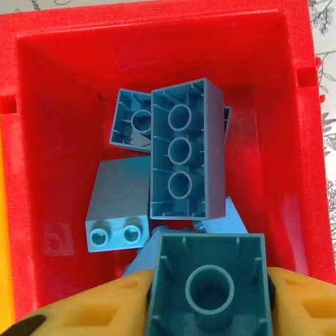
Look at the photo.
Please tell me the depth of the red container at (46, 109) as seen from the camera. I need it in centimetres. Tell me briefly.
11.8cm from the camera.
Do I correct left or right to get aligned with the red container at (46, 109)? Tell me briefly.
Left, judging by the image.
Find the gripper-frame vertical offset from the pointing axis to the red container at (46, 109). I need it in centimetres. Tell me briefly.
4.6cm up relative to the gripper axis.
